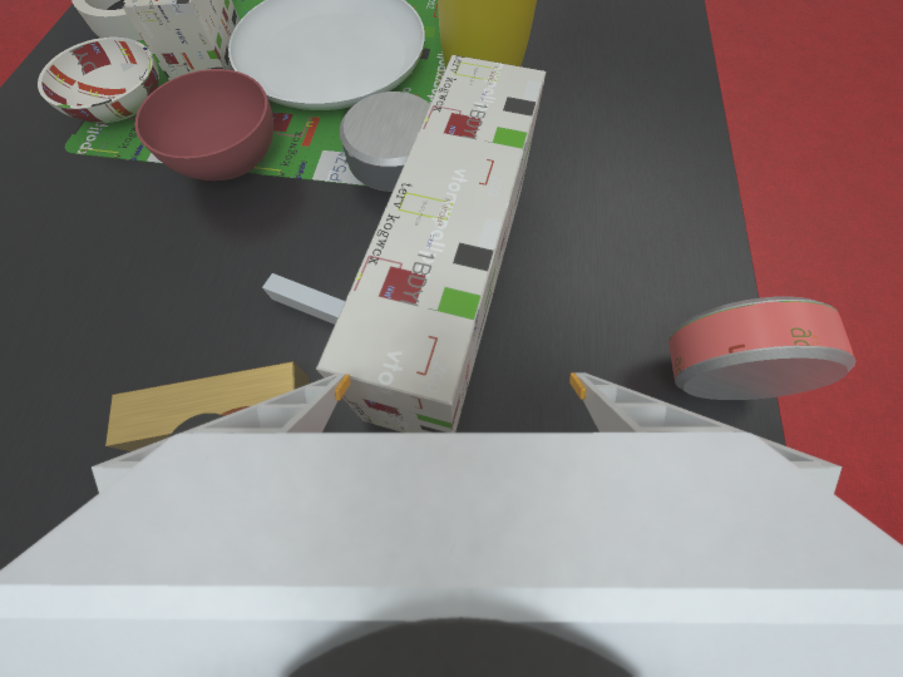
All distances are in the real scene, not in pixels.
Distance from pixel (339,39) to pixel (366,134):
19 cm
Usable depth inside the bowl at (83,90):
3 cm
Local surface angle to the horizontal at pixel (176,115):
67°
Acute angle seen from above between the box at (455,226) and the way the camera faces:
16°
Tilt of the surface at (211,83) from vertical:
7°
